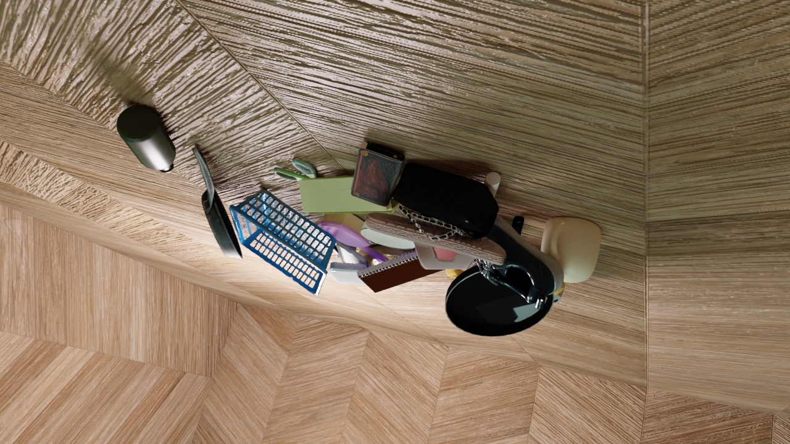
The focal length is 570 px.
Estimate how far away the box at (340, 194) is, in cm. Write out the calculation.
Edges: (301, 202), (390, 202)
Real size parallel to the image plane ~ 16.6 cm
Size in the image = 390 - 301 = 89 px
Depth = focal length * real size / size in the image = 570 * 16.6 / 89 = 106.3 cm
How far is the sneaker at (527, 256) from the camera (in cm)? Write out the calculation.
Edges: (487, 233), (559, 290)
Real size parallel to the image plane ~ 16.0 cm
Size in the image = sqrt((559 - 487)**2 + (290 - 233)**2) = 92 px
Depth = focal length * real size / size in the image = 570 * 16.0 / 92 = 99.1 cm
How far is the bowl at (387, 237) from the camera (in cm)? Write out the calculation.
Edges: (361, 228), (413, 248)
Real size parallel to the image plane ~ 11.5 cm
Size in the image = sqrt((413 - 361)**2 + (248 - 228)**2) = 56 px
Depth = focal length * real size / size in the image = 570 * 11.5 / 56 = 117.1 cm
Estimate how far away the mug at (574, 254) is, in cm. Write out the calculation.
Edges: (570, 216), (570, 283)
Real size parallel to the image plane ~ 11.5 cm
Size in the image = 283 - 216 = 67 px
Depth = focal length * real size / size in the image = 570 * 11.5 / 67 = 97.8 cm
